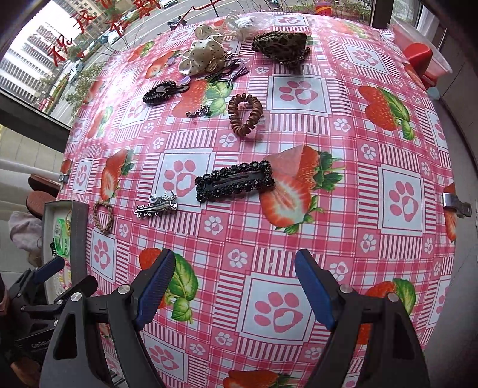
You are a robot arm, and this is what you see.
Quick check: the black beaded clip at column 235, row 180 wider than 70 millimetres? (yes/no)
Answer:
No
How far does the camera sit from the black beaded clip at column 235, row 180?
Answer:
The depth is 17.7 centimetres.
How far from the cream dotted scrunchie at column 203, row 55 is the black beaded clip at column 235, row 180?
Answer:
My estimate is 20.9 centimetres.
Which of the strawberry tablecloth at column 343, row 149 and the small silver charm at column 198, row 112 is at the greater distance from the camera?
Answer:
Farther: the small silver charm
